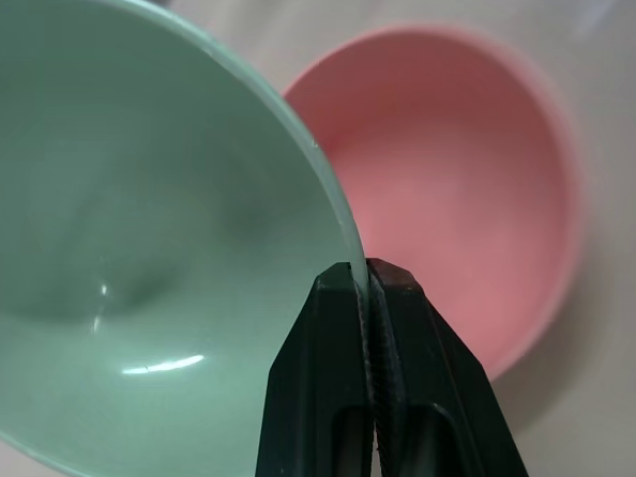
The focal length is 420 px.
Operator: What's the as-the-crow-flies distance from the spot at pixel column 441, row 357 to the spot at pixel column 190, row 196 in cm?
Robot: 8.4 cm.
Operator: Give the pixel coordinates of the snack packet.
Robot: Not in view.
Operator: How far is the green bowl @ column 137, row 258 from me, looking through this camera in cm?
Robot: 13.2 cm.
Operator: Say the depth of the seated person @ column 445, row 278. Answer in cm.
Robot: No seated person visible.
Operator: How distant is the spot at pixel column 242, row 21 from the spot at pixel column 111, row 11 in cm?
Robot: 22.8 cm.
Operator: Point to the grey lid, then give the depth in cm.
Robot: No grey lid visible.
